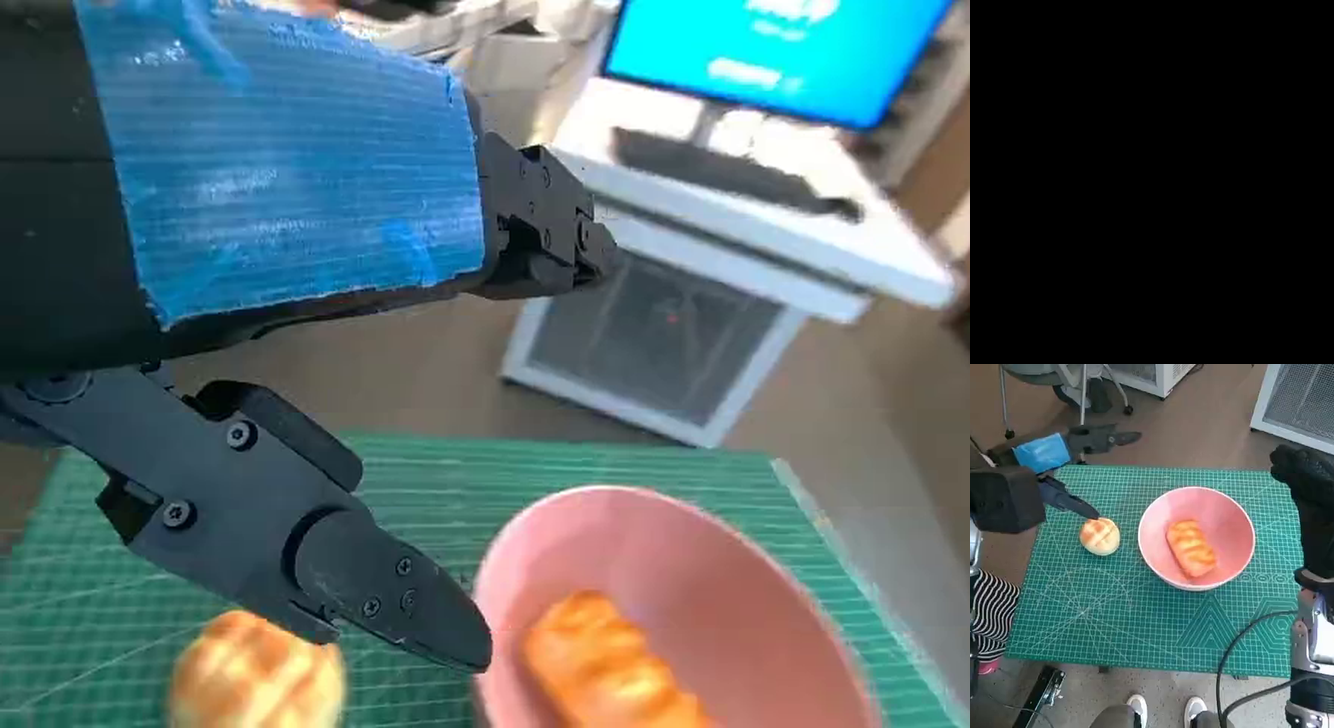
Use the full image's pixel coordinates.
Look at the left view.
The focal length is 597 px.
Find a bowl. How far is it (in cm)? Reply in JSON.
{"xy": [758, 608], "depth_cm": 33.6}
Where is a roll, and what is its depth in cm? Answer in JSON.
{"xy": [615, 674], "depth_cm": 30.4}
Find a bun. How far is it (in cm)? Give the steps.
Location: (255, 677)
Opposite edges: (174, 669), (343, 669)
Size in the image = 343 - 174 = 169 px
True size ≈ 7.5 cm
Distance from the camera = focal length * true size / size in the image = 597 * 7.5 / 169 = 26.5 cm
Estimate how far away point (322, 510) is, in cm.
9.0
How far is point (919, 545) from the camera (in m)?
1.617
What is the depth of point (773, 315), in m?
1.346
